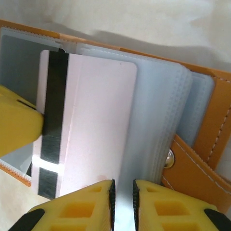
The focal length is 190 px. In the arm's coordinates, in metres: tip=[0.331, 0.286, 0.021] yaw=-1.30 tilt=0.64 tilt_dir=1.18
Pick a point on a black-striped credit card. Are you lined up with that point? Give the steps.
Black-striped credit card: at (90, 111)
Spot straight below the gripper: (124, 189)
Offset right in the image ≈ -0.016 m
Offset up in the image ≈ 0.039 m
Image right, in the arm's axes = (cos(yaw), sin(yaw)) = (cos(-1.30), sin(-1.30)) = (0.267, -0.964)
Image up, in the arm's axes = (-sin(yaw), cos(yaw)) = (0.964, 0.267)
Move = offset right · image right + offset up · image up = -0.016 · (0.267, -0.964) + 0.039 · (0.964, 0.267) = (0.033, 0.026) m
Target = tip + move = (0.331, 0.286) + (0.033, 0.026) = (0.364, 0.312) m
Distance to move = √(0.033² + 0.026²) = 0.042 m
Lined up (within 0.02 m)? 0.042 ≥ 0.02, so no
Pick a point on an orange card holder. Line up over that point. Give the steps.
Orange card holder: at (220, 111)
Spot straight below the gripper: (124, 189)
Offset right in the image ≈ 0.041 m
Offset up in the image ≈ 0.039 m
Image right, in the arm's axes = (cos(yaw), sin(yaw)) = (cos(-1.30), sin(-1.30)) = (0.267, -0.964)
Image up, in the arm's axes = (-sin(yaw), cos(yaw)) = (0.964, 0.267)
Move = offset right · image right + offset up · image up = 0.041 · (0.267, -0.964) + 0.039 · (0.964, 0.267) = (0.049, -0.029) m
Target = tip + move = (0.331, 0.286) + (0.049, -0.029) = (0.380, 0.257) m
Distance to move = √(0.049² + (-0.029)²) = 0.057 m
Lined up before moving (within 0.02 m)? 0.057 ≥ 0.02, so no
